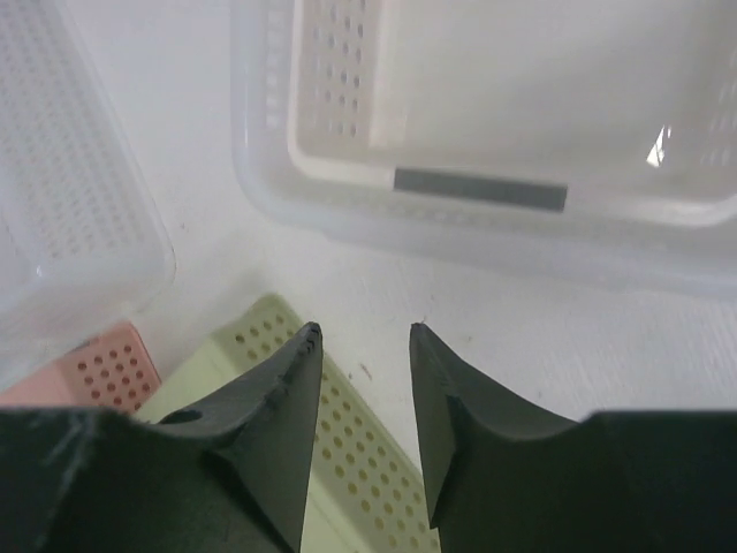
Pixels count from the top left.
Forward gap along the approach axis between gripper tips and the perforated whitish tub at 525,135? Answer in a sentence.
Along the tool axis, the perforated whitish tub at 525,135 sits beyond the tool tip by 6.5 inches.
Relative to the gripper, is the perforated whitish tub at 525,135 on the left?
No
